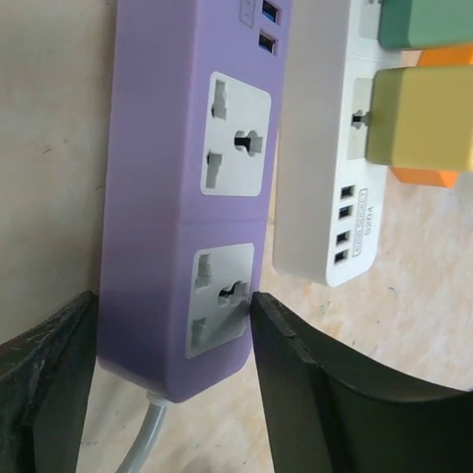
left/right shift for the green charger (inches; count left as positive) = -4
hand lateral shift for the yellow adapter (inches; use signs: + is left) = -4
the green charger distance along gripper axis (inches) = 4
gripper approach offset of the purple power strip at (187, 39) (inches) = 1
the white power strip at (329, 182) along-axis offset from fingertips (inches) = 2
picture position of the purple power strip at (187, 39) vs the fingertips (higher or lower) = higher
